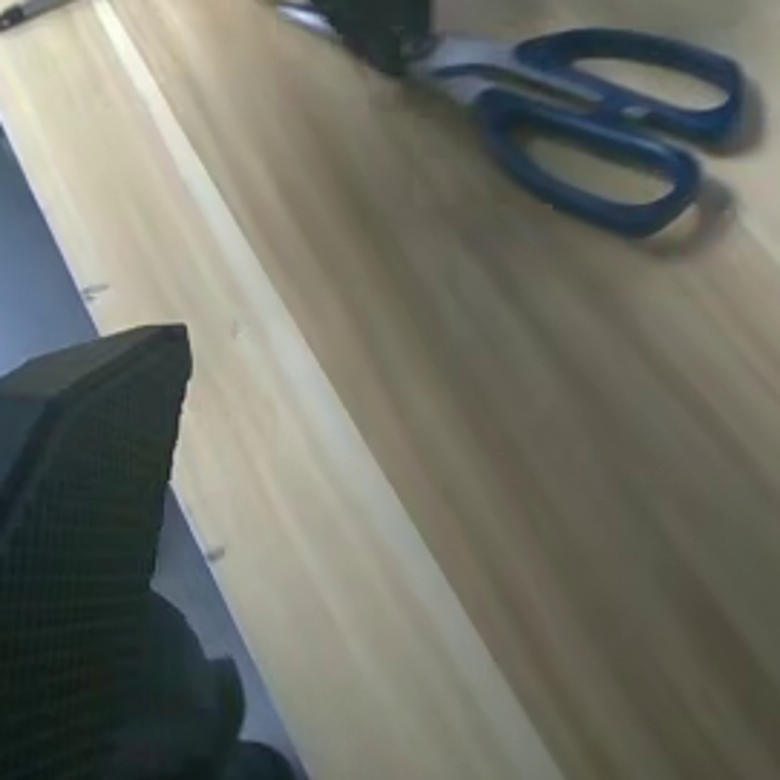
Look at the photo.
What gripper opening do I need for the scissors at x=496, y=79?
0.10 meters
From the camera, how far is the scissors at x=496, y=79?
0.40 meters
